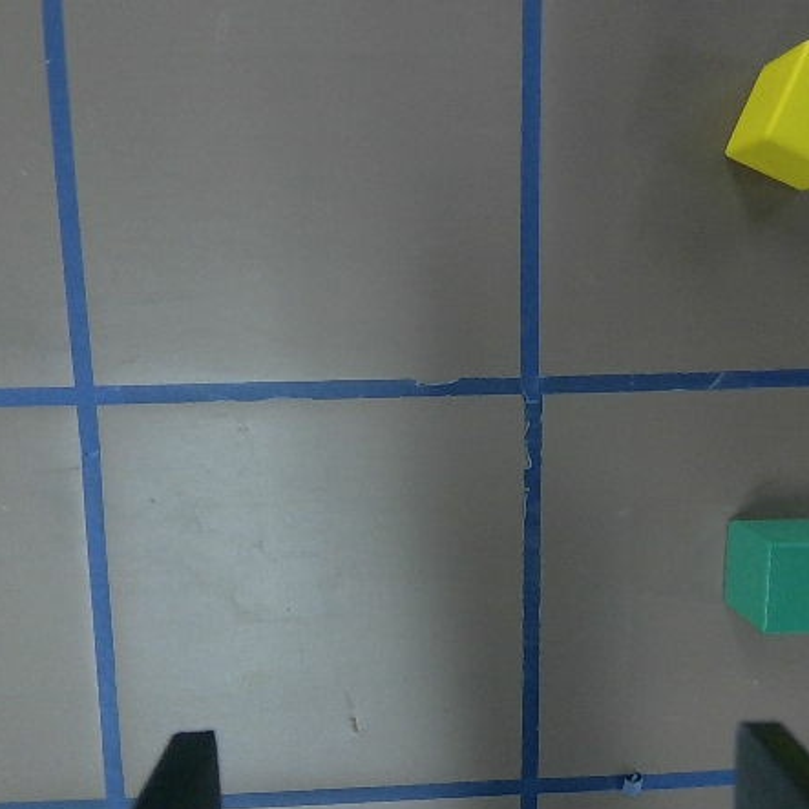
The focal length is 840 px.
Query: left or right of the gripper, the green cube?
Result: The green cube is positioned to the gripper's right.
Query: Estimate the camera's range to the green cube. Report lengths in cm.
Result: The camera is separated from the green cube by 43.9 cm.
